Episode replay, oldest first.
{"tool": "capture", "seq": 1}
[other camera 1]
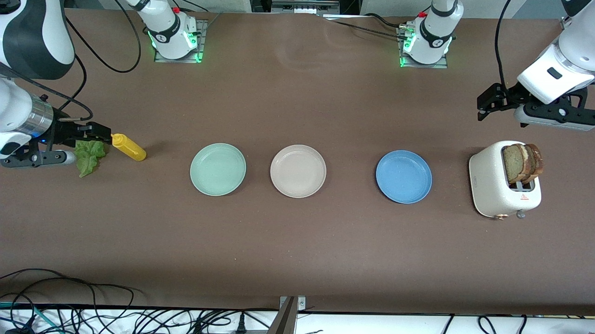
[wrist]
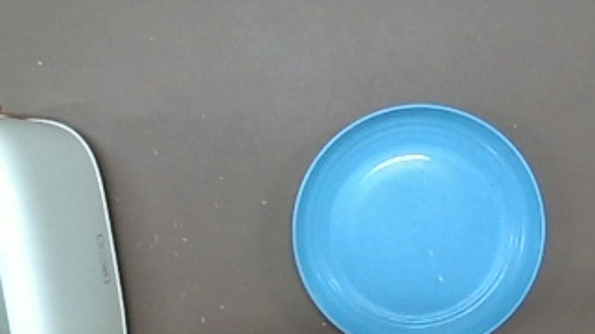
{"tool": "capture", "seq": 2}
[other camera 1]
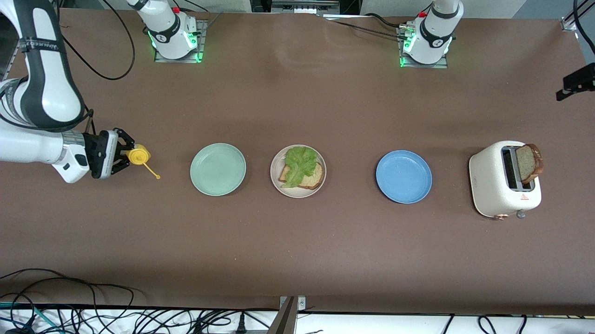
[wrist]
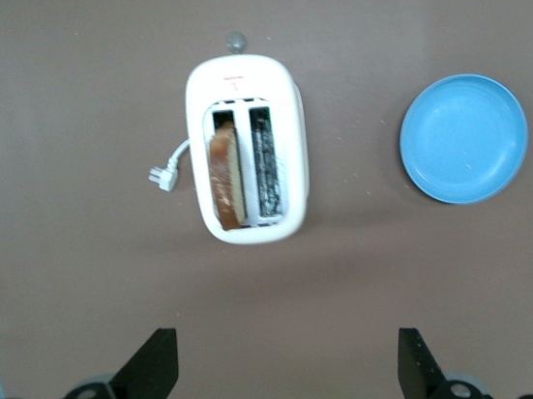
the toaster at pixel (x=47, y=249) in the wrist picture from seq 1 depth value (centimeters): 45.5
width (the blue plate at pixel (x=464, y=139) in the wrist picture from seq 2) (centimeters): 20.1
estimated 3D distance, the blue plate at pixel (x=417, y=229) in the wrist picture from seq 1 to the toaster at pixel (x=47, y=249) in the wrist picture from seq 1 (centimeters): 28.5
